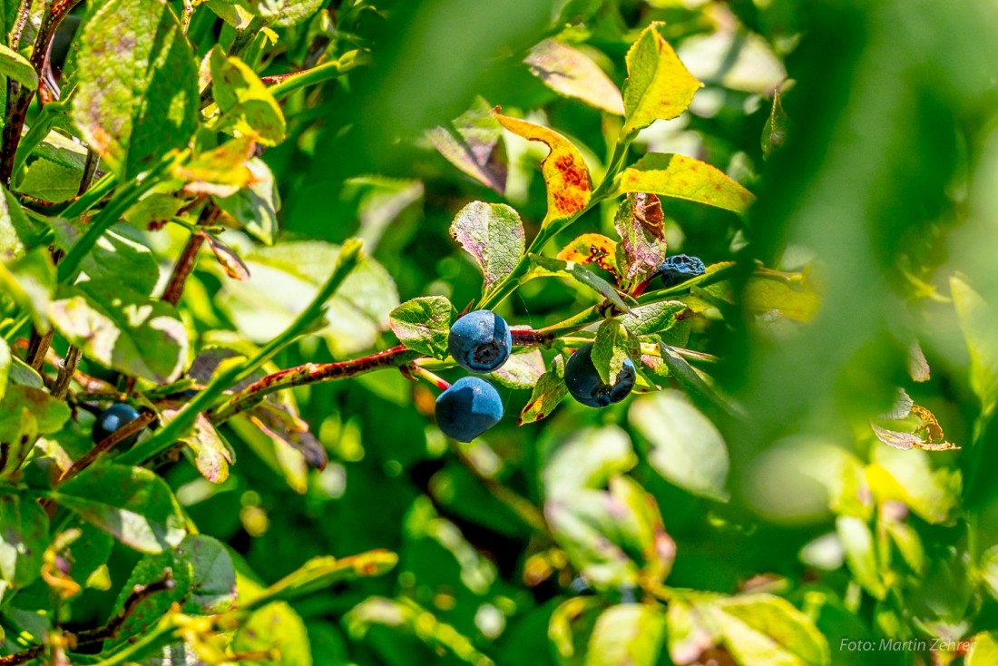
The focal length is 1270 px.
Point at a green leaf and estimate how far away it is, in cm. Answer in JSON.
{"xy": [684, 181], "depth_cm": 13.5}
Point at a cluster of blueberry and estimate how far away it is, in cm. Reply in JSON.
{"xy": [496, 347], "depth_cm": 14.2}
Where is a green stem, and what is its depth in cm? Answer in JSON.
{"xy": [247, 367], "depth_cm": 12.4}
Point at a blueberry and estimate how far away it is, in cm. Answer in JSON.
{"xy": [468, 408], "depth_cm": 15.8}
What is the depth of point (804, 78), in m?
0.091
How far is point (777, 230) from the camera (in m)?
0.088
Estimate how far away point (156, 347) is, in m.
0.127
